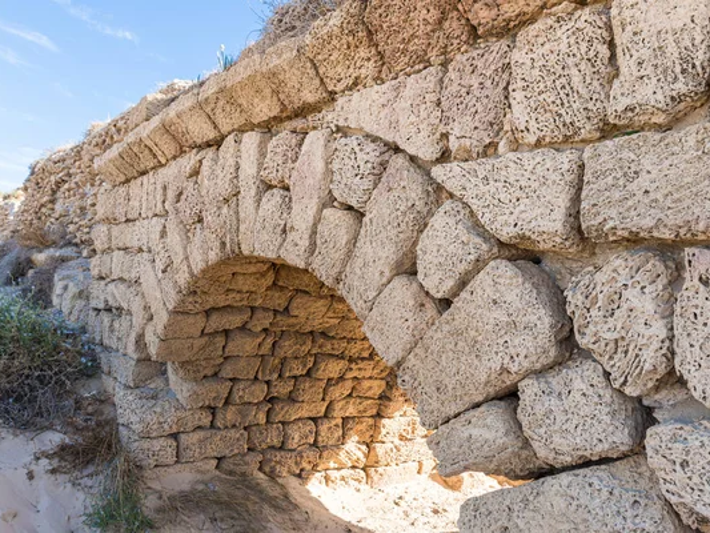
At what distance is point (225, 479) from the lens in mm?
4636

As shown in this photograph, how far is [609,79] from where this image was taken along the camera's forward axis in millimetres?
1516

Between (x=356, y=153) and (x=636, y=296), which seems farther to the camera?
(x=356, y=153)

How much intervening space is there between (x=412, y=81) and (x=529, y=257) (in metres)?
0.76

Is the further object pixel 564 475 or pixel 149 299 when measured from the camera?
pixel 149 299

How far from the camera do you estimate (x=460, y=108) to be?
189 centimetres

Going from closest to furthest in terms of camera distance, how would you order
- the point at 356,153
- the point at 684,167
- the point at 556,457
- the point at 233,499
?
the point at 684,167 → the point at 556,457 → the point at 356,153 → the point at 233,499

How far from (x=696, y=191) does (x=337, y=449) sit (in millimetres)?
4413

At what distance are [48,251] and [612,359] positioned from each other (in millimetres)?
7652

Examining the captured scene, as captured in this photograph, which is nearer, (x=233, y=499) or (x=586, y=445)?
(x=586, y=445)

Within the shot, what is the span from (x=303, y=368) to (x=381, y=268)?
9.30ft

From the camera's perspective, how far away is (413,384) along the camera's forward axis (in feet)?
6.60

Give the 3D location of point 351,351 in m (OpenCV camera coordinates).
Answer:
(-0.03, 0.70, 5.00)

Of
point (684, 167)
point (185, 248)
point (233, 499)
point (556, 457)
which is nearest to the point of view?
point (684, 167)

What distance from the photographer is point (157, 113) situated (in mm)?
3970

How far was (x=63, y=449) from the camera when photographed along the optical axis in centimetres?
429

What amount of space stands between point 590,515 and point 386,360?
2.80ft

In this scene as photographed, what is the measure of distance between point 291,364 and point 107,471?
4.93 ft

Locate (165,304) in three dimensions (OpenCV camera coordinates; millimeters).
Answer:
(-1230, 247, 3911)

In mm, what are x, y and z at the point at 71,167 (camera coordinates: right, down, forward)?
(-3909, -1367, 8256)

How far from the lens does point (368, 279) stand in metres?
2.21

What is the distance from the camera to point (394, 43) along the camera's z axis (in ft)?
7.01

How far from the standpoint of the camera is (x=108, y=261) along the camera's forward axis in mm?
5024
